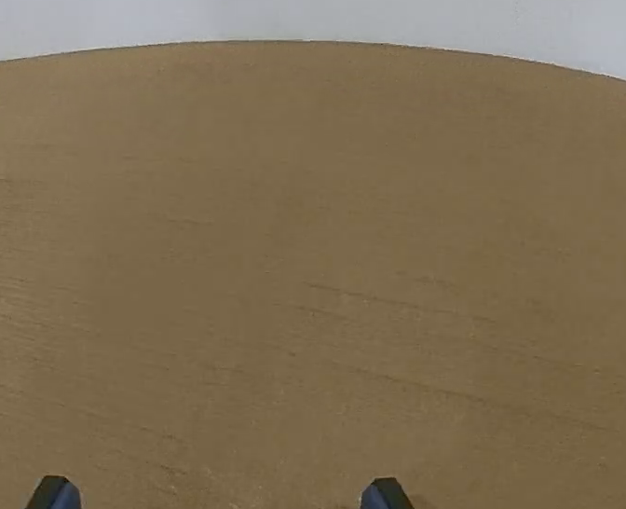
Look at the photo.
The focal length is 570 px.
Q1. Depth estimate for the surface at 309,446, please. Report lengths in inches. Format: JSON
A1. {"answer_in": 6.1}

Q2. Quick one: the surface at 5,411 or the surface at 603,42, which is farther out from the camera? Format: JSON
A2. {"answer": "surface at 603,42"}

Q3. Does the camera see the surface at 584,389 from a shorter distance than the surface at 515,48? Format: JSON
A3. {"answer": true}

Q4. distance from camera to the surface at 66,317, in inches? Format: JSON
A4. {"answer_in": 7.7}

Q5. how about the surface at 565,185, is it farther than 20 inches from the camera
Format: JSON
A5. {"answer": false}

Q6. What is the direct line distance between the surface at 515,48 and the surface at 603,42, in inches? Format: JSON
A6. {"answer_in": 3.0}

